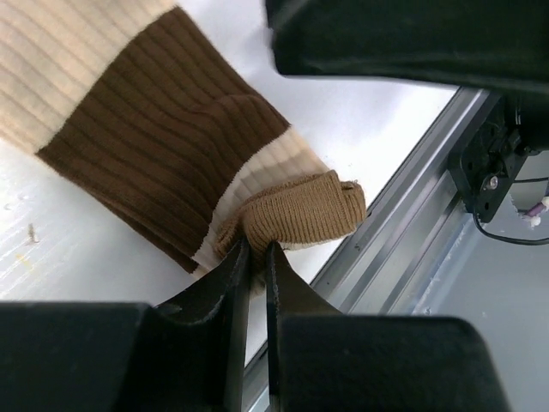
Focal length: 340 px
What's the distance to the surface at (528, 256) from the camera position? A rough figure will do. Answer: I'd estimate 32cm.
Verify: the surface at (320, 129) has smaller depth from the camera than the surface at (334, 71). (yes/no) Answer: no
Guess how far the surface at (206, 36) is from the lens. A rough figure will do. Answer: Close to 14cm.
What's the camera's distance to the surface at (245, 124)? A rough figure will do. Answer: Approximately 15cm.
